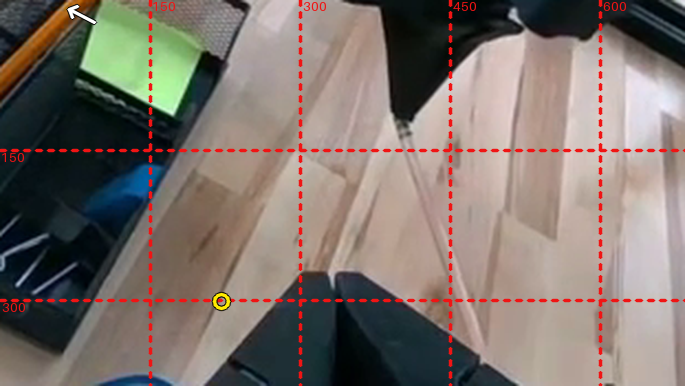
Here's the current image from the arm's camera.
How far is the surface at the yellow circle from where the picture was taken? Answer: 33.3 cm.
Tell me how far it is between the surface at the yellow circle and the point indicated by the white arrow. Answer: 14.7 cm.
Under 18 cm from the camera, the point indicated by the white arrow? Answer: No.
